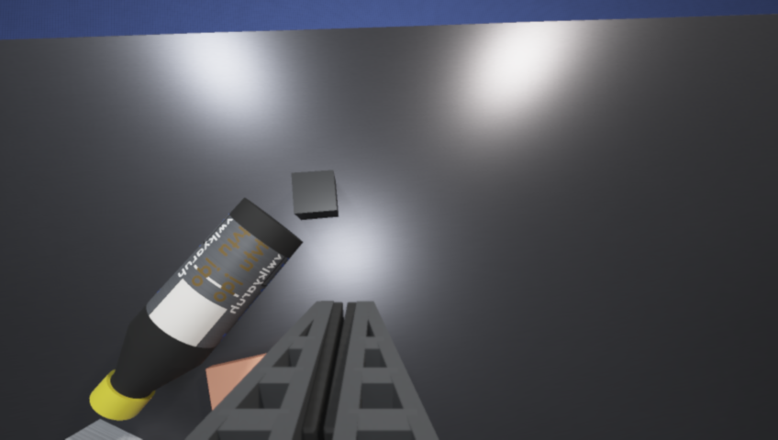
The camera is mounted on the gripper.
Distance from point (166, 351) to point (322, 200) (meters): 0.132 meters
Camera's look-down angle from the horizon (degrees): 79 degrees
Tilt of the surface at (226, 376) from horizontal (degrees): 14 degrees
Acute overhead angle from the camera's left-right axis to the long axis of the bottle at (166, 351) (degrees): 53 degrees
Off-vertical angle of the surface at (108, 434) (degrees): 0 degrees
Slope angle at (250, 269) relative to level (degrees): 36 degrees
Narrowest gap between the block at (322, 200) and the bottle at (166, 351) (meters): 0.012 meters
